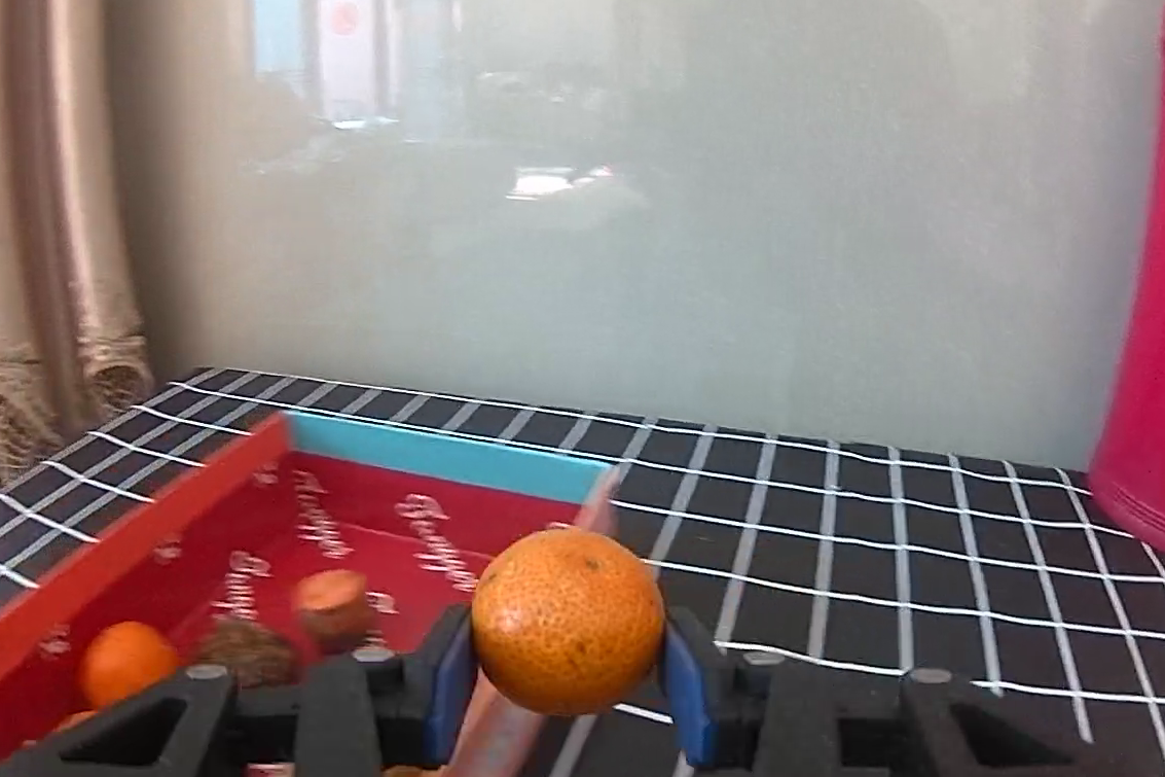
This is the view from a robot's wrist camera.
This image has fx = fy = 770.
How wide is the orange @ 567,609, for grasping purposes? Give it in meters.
approximately 0.029 m
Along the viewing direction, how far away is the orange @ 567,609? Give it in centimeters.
approximately 11.1 cm
